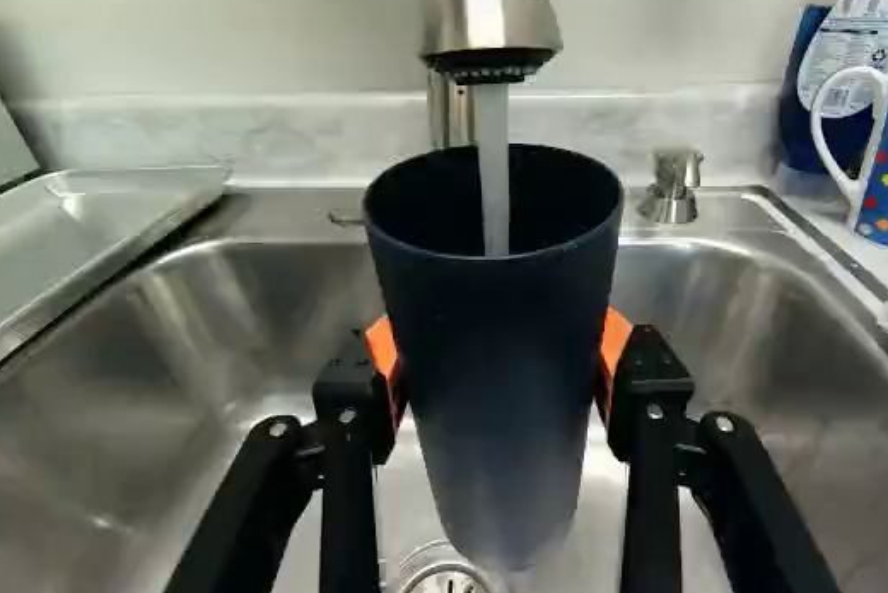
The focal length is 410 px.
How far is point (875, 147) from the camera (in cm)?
31.3
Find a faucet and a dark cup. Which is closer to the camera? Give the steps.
Faucet: pixel (670, 197), depth ≈ 36.6 cm
Dark cup: pixel (499, 334), depth ≈ 9.3 cm
Comparison: 9.3 < 36.6
Closer: dark cup
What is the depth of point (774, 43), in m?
0.392
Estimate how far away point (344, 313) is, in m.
0.393
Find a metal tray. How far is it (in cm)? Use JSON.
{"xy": [115, 212], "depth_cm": 41.2}
